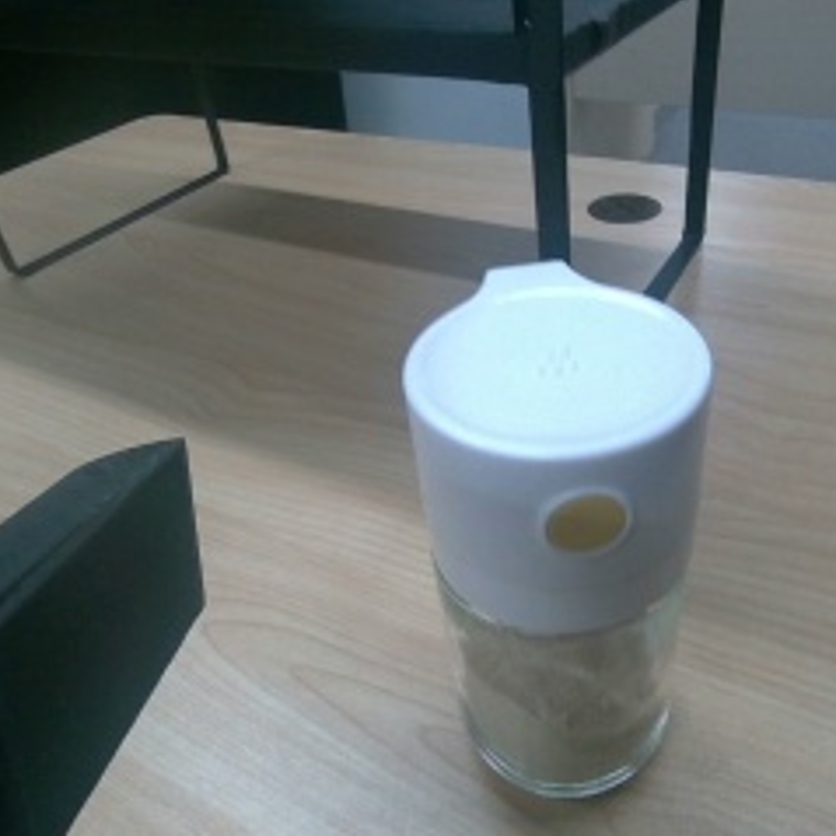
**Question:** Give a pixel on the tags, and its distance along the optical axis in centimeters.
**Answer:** can't see any tags

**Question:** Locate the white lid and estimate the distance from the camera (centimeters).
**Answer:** (557, 536), 15.3 cm

